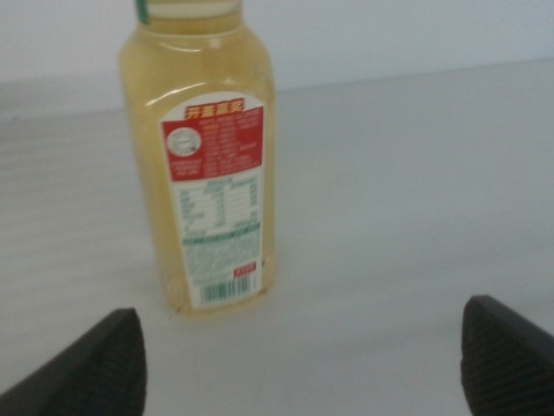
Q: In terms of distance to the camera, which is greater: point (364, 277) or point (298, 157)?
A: Point (298, 157) lies farther out.
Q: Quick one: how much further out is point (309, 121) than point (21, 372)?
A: 21 centimetres behind.
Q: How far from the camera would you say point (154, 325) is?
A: Depth: 27 centimetres.
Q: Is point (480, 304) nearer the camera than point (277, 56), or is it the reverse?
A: Looks like point (480, 304).
